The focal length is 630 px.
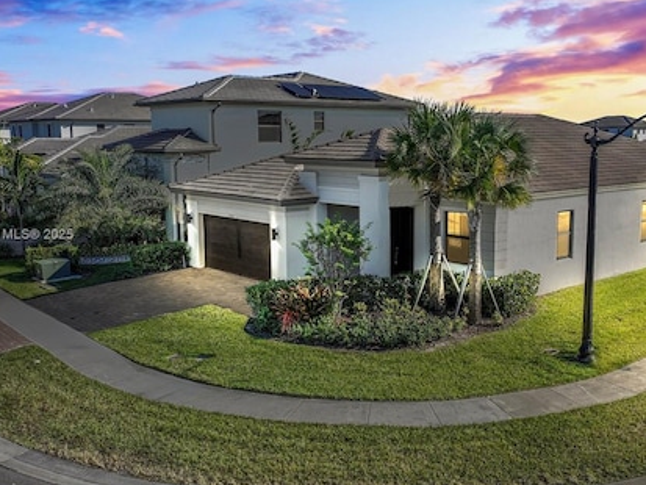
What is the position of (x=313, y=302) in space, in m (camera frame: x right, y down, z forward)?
(-0.22, 1.55, 16.48)

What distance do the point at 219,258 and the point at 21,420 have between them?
13.2m

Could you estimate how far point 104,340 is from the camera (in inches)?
649

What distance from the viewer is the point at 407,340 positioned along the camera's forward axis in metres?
14.8

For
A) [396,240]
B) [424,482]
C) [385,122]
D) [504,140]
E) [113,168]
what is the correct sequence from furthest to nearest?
1. [385,122]
2. [113,168]
3. [396,240]
4. [504,140]
5. [424,482]

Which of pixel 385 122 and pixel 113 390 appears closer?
pixel 113 390

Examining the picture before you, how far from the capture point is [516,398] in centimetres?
1166

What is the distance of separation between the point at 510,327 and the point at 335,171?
795 centimetres

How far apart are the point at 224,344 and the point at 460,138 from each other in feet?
24.9

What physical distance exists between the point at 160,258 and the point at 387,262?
9625mm

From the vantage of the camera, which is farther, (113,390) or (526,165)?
(526,165)

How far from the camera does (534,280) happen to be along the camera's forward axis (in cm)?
1798

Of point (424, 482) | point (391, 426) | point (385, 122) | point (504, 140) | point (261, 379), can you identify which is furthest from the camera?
point (385, 122)

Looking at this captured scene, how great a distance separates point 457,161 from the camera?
15439 millimetres

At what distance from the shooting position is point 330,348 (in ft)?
49.2

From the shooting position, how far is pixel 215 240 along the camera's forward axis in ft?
81.7

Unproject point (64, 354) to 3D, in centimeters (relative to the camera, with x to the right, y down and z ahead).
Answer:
(-611, 266, 1569)

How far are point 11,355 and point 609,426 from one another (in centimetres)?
1345

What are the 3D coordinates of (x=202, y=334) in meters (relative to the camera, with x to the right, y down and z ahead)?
(-3.03, 2.32, 16.47)

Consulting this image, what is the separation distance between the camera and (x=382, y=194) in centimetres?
1954

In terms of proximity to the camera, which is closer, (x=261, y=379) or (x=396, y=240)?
(x=261, y=379)

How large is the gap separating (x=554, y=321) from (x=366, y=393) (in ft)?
23.0

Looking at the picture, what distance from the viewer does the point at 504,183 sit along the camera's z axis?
15894 mm
